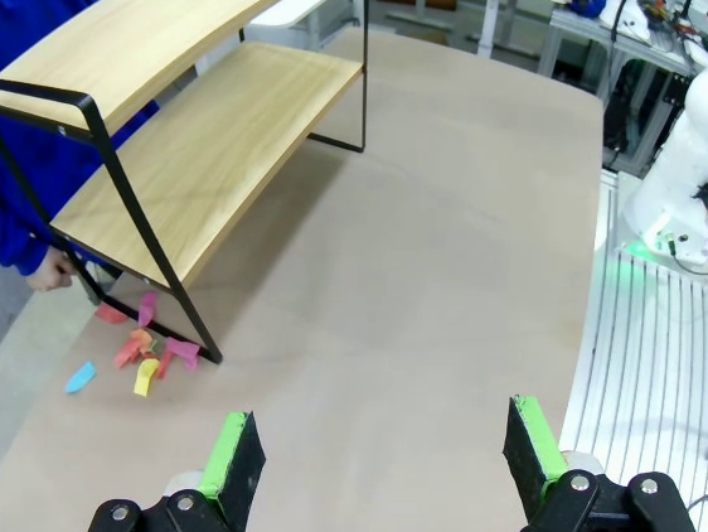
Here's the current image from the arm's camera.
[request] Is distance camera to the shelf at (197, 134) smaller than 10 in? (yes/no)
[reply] No
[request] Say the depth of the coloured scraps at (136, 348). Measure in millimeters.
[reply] About 516 mm
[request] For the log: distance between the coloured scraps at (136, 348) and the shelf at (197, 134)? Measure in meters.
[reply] About 0.271 m
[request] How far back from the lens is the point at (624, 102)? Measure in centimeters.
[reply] About 205.5 cm
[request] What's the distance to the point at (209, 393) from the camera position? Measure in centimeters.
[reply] About 49.3 cm
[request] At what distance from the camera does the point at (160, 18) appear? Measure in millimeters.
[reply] About 320 mm
